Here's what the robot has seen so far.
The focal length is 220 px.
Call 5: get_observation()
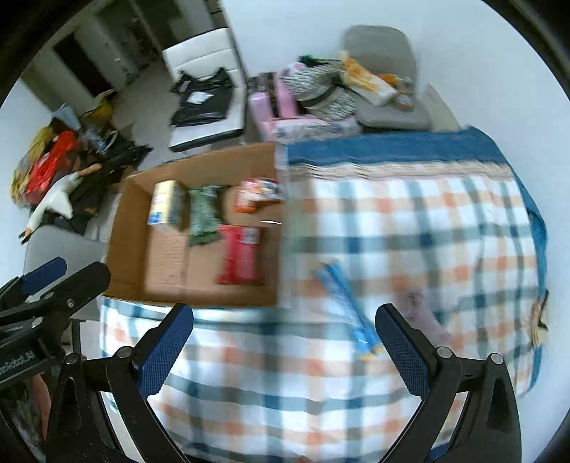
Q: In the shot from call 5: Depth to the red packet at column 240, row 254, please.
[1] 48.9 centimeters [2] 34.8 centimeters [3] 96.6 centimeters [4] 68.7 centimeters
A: 2
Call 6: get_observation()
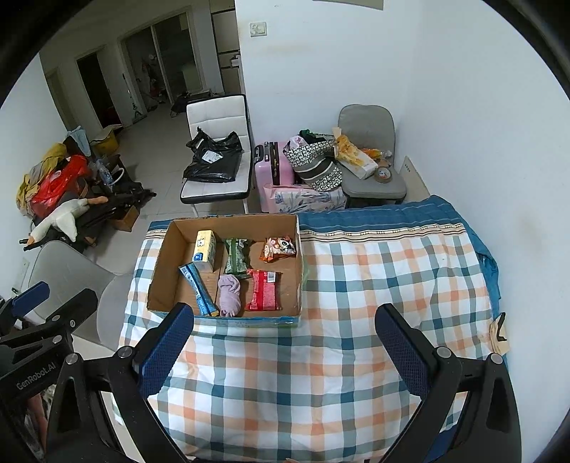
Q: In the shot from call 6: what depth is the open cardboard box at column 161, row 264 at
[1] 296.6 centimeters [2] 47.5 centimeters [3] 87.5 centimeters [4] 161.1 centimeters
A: 2
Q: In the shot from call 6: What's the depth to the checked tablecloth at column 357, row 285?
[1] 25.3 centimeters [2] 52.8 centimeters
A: 2
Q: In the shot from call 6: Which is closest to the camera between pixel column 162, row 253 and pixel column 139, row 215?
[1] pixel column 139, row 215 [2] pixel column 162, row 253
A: 2
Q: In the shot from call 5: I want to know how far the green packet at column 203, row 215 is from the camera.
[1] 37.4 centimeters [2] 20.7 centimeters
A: 1
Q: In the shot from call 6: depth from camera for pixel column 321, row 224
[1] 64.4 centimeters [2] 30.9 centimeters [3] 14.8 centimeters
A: 1
